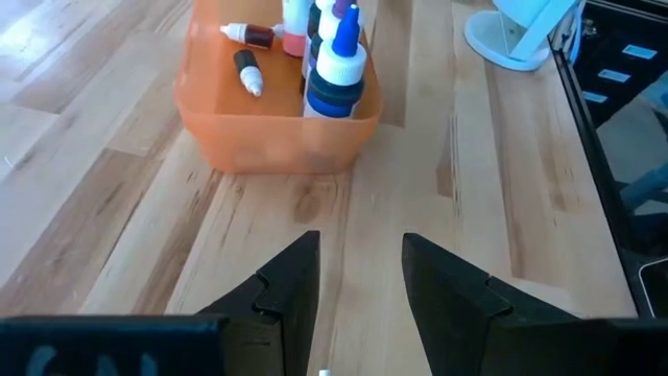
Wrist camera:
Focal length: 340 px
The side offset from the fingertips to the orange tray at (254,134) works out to 6.1 cm left.
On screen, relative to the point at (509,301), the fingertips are higher.
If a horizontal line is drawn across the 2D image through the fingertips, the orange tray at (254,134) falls above it.
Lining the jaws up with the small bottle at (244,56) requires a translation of 9.1 cm left and 6.5 cm up.
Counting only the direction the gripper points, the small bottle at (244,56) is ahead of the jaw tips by 22.0 cm.
